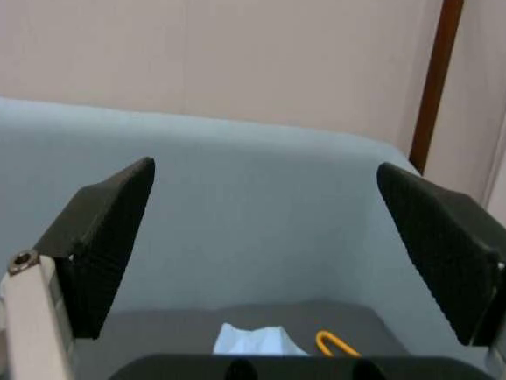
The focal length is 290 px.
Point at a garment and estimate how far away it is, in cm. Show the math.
Position in the image: (256, 341)
Edge pixels: (216, 339), (292, 340)
Span in the image = sqrt((292 - 216)^2 + (340 - 339)^2) = 76 px
True span ≈ 16.4 cm
Distance = focal length * true span / span in the image = 290 * 16.4 / 76 = 62.6 cm
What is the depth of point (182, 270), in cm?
73.3
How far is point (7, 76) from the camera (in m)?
0.689
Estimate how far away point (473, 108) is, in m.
1.055
